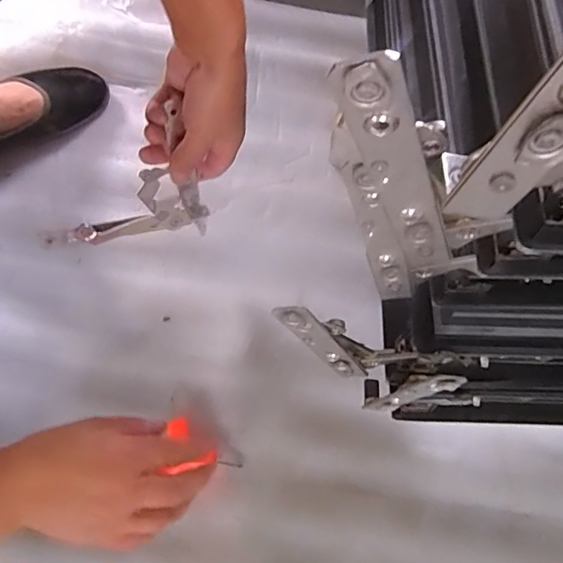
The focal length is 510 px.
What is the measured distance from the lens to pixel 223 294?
0.533m

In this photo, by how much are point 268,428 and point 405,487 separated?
13.5 cm

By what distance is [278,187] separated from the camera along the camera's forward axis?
1.955 feet

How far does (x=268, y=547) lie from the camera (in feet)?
1.380

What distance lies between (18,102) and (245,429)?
0.441 meters

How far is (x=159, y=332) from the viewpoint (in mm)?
532

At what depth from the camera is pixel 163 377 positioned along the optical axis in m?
0.511

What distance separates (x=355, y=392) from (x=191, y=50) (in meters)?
0.318

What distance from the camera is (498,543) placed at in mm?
453

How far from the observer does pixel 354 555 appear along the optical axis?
42.7 cm

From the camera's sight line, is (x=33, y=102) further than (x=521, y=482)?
Yes

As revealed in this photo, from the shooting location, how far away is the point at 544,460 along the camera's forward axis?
1.583 feet

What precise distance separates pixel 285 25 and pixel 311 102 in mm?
132

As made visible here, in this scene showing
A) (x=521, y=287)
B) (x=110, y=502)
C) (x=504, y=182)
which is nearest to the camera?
(x=504, y=182)

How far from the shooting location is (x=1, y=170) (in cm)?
60.6

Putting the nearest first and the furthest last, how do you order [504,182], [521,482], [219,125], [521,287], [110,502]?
1. [504,182]
2. [521,287]
3. [110,502]
4. [219,125]
5. [521,482]

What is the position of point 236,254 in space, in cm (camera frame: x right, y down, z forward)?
(-4.8, -2.9, 54.9)

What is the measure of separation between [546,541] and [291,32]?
65.2 centimetres

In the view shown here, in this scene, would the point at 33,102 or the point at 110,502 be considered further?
the point at 33,102

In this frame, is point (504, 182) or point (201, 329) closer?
point (504, 182)

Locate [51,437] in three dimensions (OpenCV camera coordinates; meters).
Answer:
(-0.166, 0.113, 0.369)

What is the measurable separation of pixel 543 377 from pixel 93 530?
1.123 ft

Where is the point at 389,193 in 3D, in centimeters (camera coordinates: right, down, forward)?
(4.1, -3.3, 19.3)
